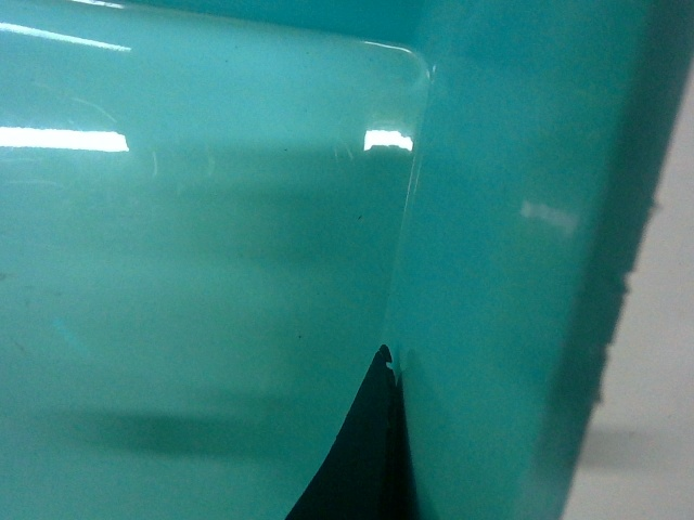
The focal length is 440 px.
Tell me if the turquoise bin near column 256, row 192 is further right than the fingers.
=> No.
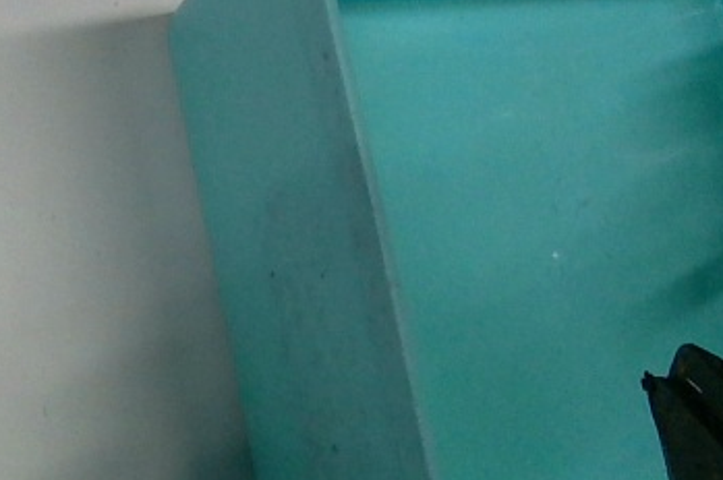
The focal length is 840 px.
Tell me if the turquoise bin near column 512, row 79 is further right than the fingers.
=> Yes.
